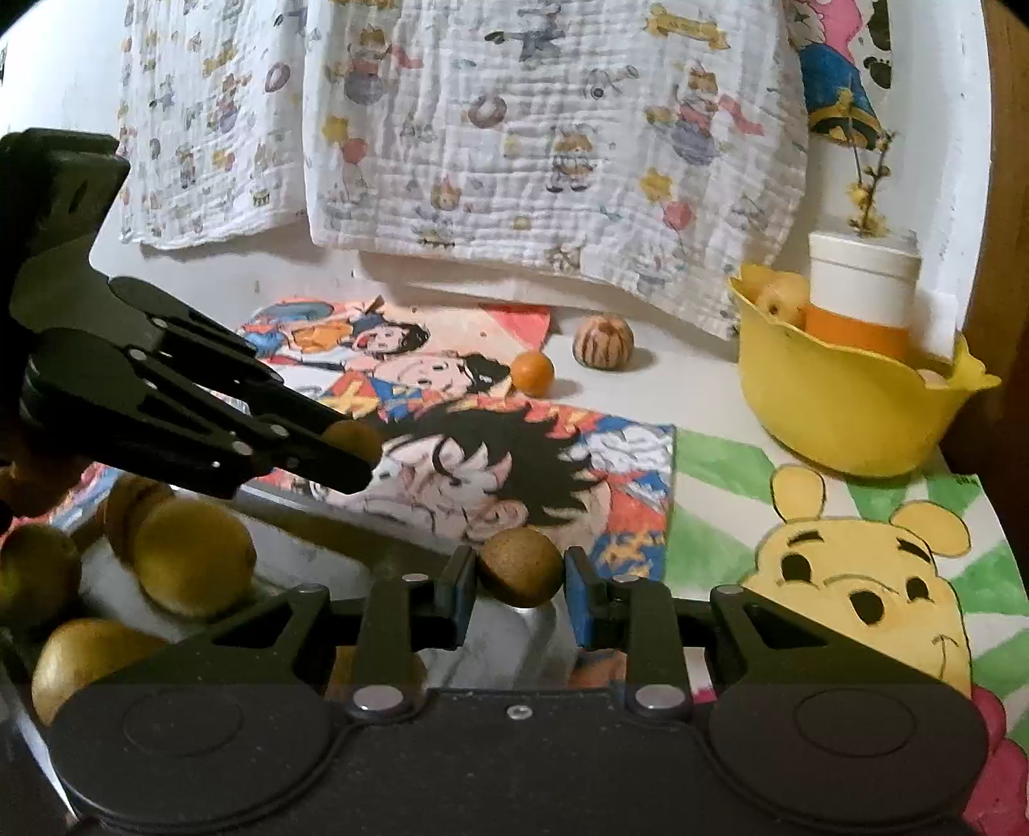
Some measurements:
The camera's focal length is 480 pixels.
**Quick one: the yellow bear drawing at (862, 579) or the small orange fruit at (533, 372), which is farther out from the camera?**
the small orange fruit

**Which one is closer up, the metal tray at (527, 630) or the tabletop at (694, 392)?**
the metal tray

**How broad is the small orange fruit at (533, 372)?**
3.3 centimeters

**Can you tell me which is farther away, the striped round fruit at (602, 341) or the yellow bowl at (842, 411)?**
the striped round fruit

